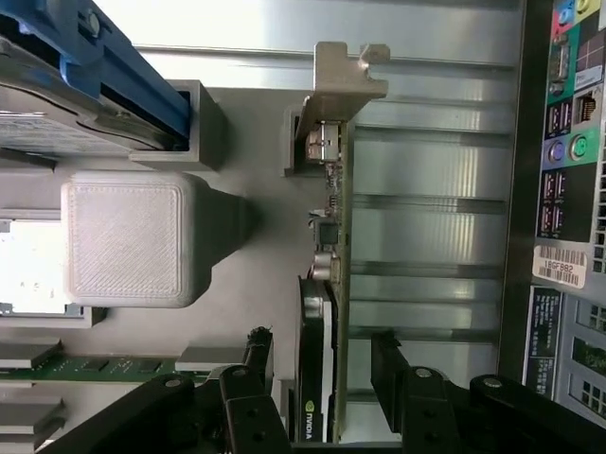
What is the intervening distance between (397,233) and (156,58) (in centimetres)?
17.4

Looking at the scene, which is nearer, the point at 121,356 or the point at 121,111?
the point at 121,111

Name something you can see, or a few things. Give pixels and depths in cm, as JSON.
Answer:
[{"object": "gpu", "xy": [330, 256], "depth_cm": 14.6}, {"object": "grey holder", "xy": [207, 130], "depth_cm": 18.5}]

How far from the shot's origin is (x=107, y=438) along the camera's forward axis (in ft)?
0.24

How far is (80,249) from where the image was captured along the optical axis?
0.244 feet

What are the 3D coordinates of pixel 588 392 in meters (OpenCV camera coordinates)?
(0.149, 0.084, 0.192)

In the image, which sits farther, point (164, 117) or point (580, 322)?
point (580, 322)

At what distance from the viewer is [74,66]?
85 millimetres

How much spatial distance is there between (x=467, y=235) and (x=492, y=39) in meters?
0.12

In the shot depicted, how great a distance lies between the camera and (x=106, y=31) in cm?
9.5

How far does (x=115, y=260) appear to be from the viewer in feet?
0.24

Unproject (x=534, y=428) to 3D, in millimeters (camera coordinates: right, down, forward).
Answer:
(51, 44, 81)

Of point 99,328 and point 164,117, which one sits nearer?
point 164,117

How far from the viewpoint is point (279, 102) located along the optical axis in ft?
0.70

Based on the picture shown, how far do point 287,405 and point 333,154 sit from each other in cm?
13.8

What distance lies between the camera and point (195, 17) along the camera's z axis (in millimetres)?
212

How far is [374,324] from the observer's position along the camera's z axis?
228 mm

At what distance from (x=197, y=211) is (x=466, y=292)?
19.7cm
